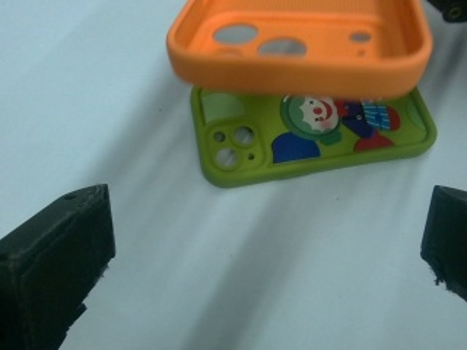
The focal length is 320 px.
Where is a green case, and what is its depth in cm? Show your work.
Pixel: (272, 137)
Edges: (197, 137), (435, 137)
Size in pixels = 435 - 197 = 238 px
True size ≈ 14.9 cm
Distance from the camera = focal length × true size / size in pixels = 320 × 14.9 / 238 = 20.0 cm
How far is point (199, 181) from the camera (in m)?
0.190
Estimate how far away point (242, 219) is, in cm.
18.3
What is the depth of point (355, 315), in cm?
16.8
